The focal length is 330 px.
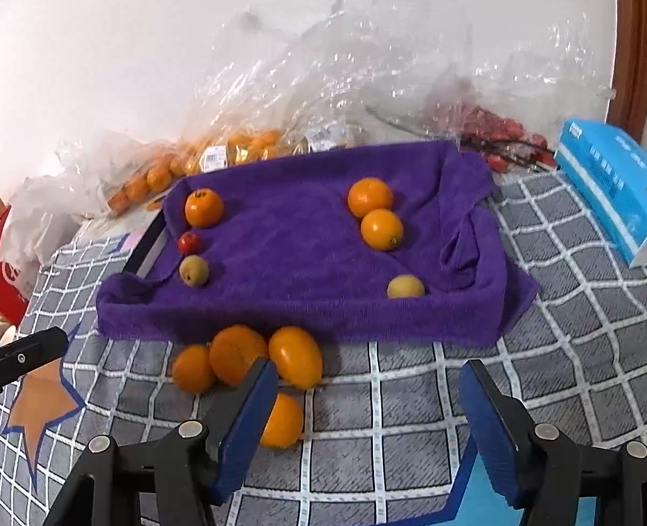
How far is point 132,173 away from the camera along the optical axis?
16.41 inches

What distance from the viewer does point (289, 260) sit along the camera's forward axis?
0.936 feet

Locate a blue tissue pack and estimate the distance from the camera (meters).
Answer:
[627,186], 0.177 meters

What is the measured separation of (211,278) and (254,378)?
0.702 feet

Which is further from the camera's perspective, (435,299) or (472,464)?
(435,299)

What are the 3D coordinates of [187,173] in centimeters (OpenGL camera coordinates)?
(-20.9, 13.5, -46.4)

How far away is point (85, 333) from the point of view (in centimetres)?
28.9

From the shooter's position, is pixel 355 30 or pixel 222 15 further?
pixel 222 15

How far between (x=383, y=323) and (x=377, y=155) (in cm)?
19.9

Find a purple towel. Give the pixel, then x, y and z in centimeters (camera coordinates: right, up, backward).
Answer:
[297,257], at (-2.2, 0.5, -28.6)

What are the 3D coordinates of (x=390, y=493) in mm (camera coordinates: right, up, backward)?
(32, -124, -145)

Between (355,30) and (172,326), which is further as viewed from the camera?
(355,30)

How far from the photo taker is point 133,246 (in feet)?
1.242

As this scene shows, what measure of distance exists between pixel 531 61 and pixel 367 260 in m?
0.353

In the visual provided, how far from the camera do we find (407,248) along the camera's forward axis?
26.2 cm

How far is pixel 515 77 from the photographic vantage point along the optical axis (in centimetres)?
33.3

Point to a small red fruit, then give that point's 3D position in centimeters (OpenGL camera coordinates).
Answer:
(189, 242), at (-13.5, 2.1, -31.5)

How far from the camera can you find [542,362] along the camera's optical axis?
164 mm

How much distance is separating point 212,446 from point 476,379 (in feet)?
0.258

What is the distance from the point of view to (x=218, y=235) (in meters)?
0.338
